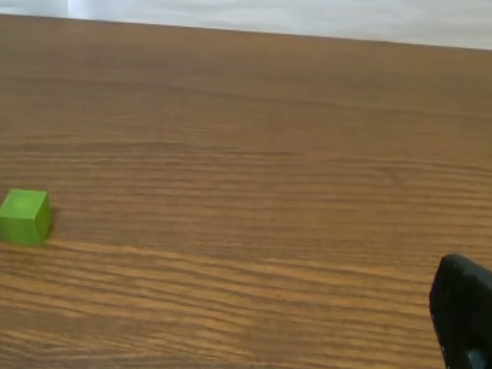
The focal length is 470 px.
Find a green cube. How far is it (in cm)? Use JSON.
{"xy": [23, 217], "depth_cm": 31.0}
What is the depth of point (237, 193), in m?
0.375
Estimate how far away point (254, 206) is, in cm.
36.4
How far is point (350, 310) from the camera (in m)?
0.290
